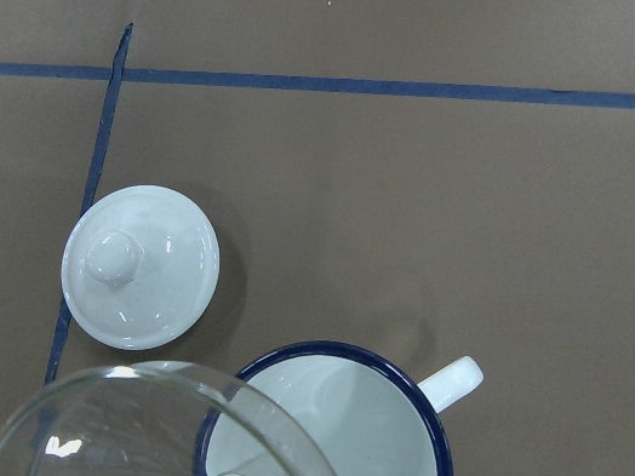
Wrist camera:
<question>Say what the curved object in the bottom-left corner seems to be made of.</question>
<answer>It seems to be made of clear glass or transparent plastic.</answer>
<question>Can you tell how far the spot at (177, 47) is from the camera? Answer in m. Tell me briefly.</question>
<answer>0.407m, roughly.</answer>
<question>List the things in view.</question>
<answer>A white mug with a dark blue rim, a round white lid with a knob, a clear curved object and blue lines on a brown surface.</answer>
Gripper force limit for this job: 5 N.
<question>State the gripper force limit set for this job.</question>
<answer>5 N</answer>
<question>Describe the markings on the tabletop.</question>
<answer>Dark blue lines that look like tape cross near the top left, one running across and the other slanting down.</answer>
